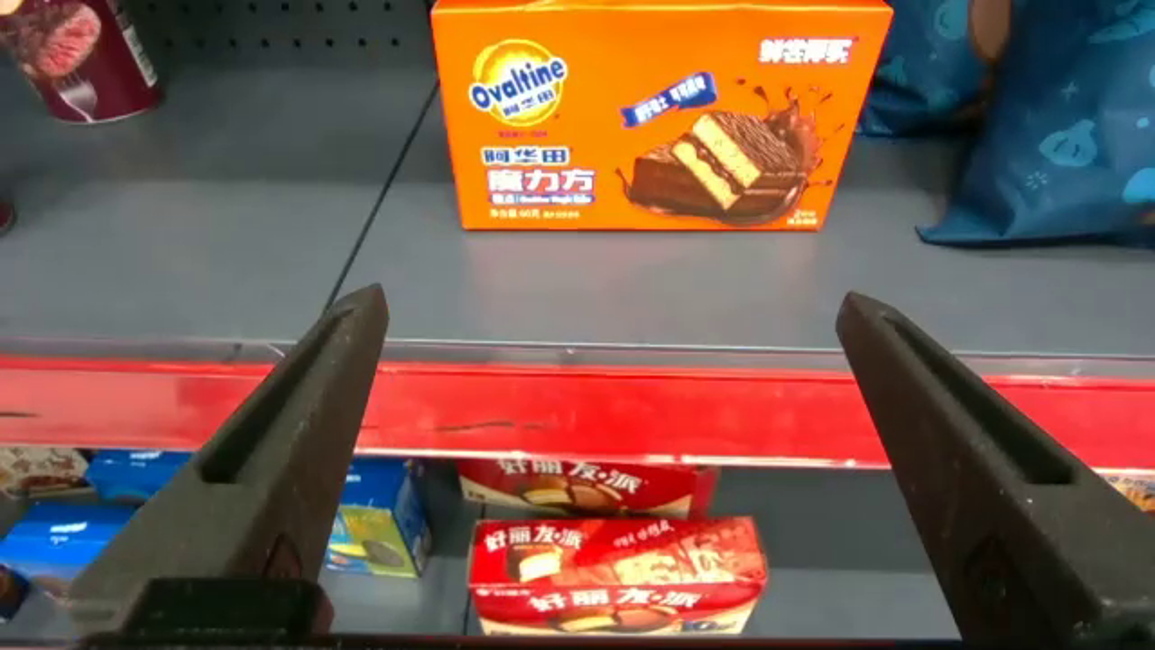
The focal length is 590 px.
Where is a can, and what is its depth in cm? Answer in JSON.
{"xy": [69, 38], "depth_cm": 35.3}
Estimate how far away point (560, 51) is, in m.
0.25
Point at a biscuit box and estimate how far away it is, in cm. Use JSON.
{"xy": [571, 576], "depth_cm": 49.1}
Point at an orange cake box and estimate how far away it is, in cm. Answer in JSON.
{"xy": [652, 114], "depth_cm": 26.5}
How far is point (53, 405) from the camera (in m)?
0.24
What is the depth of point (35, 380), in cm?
23.9
